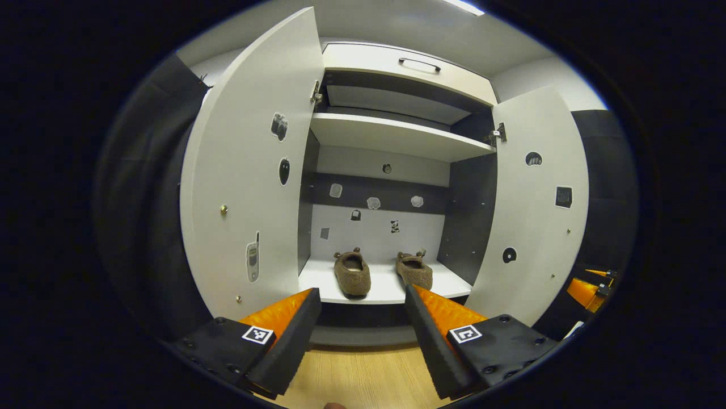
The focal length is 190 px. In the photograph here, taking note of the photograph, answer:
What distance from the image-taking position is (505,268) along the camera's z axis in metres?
0.30

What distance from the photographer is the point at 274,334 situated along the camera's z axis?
0.222 feet

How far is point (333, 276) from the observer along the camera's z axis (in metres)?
0.54

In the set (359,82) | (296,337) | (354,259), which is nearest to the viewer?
(296,337)

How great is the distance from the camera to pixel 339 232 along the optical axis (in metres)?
0.68

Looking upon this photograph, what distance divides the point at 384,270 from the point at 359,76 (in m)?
0.70

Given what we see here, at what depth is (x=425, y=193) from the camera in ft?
2.29

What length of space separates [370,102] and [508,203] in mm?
567

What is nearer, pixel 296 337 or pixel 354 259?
pixel 296 337

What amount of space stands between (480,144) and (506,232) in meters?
0.27

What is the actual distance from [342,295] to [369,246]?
0.954 feet

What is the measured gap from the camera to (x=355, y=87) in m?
0.44

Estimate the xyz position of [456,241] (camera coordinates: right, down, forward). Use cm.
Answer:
(33.0, 13.3, 56.9)

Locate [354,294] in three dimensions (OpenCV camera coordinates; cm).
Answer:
(-1.9, 24.2, 40.0)

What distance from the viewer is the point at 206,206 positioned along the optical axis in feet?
0.35

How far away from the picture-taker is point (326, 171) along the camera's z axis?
0.66 meters

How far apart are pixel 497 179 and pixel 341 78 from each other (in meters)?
0.52

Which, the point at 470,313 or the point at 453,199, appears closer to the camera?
the point at 470,313

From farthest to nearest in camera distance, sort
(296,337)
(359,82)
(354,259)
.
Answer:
(354,259) > (359,82) > (296,337)

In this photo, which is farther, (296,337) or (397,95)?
(397,95)

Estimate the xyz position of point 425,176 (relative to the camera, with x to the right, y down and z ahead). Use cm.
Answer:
(25.5, -14.4, 69.3)

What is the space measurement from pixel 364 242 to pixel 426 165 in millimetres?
428

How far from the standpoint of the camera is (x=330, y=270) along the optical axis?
1.910 ft
